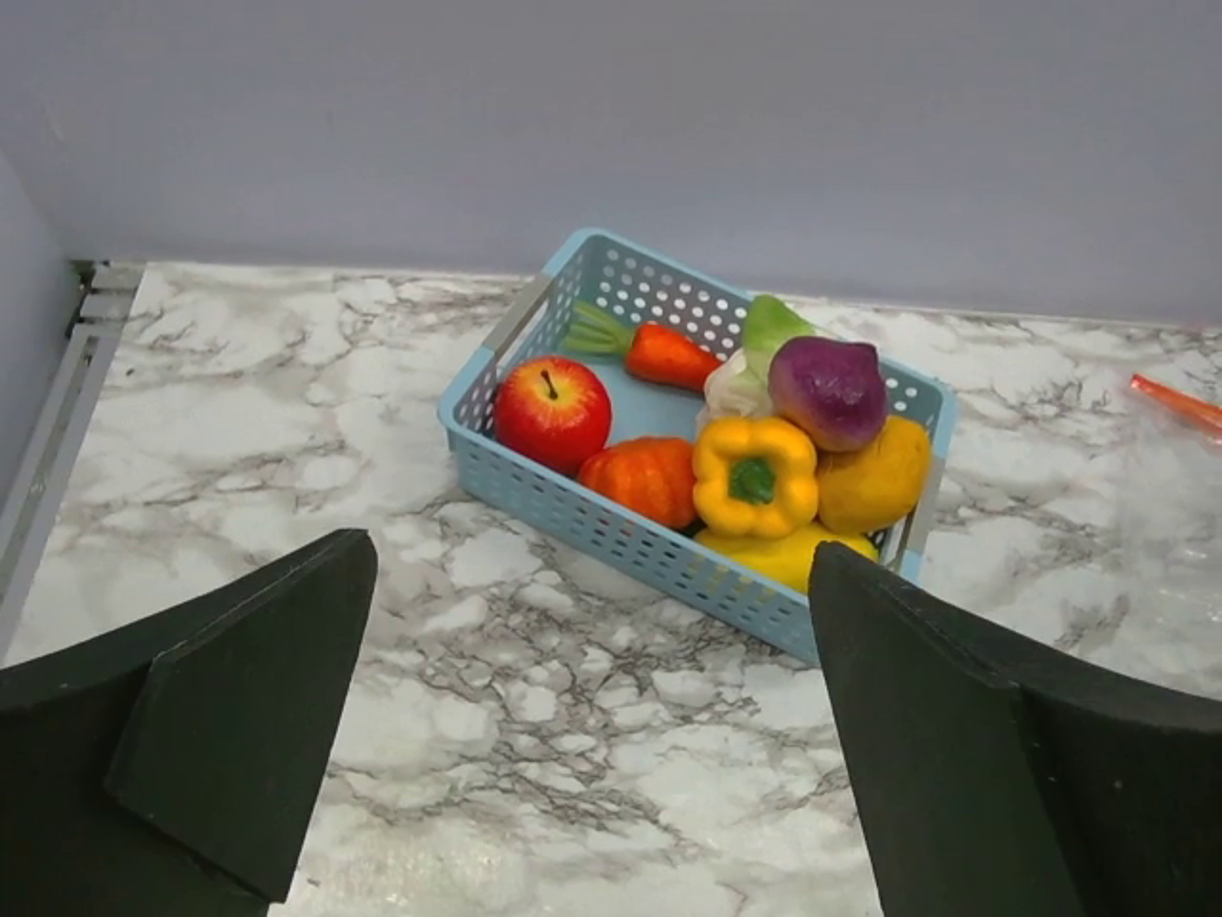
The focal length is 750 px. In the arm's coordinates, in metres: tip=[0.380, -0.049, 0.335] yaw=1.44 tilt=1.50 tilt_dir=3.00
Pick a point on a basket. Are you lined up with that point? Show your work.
Basket: at (631, 545)
Going straight down, the gripper lands at: (508, 836)
Offset right in the picture ≈ 0.060 m
Offset up in the picture ≈ 0.155 m
Picture right, in the arm's axes = (cos(yaw), sin(yaw)) = (cos(1.44), sin(1.44)) = (0.130, 0.991)
Picture up, in the arm's axes = (-sin(yaw), cos(yaw)) = (-0.991, 0.130)
Move = offset right × picture right + offset up × picture up = 0.060 × (0.130, 0.991) + 0.155 × (-0.991, 0.130) = (-0.146, 0.080) m
Target = tip + move = (0.380, -0.049) + (-0.146, 0.080) = (0.234, 0.031) m
Distance to move = √((-0.146)² + 0.080²) = 0.166 m
Lined up (within 0.02 m)? 0.166 ≥ 0.02, so no
